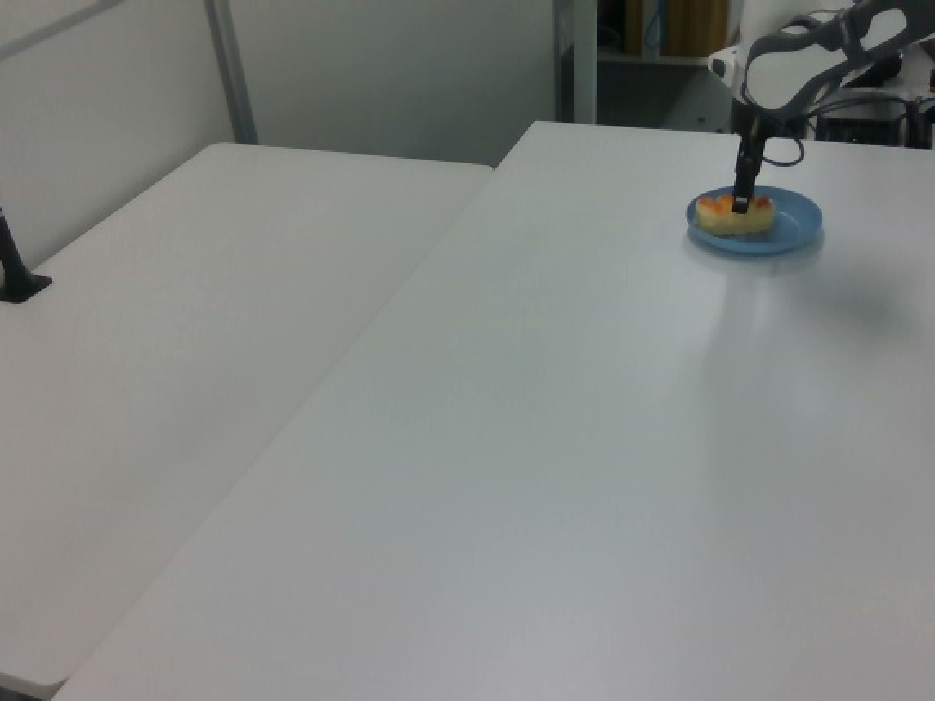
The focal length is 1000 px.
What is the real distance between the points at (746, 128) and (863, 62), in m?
0.28
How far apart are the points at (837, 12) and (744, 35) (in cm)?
12.1
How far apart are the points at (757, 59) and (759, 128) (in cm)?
18.7
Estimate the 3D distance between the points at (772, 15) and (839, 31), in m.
0.16
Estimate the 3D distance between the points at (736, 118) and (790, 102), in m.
0.20
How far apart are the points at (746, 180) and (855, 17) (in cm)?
32.8
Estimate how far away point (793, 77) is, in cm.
115.4
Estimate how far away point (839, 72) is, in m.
1.12
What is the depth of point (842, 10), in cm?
119.7
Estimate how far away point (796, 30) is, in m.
1.18
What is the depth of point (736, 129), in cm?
137.9
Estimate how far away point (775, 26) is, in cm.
124.0
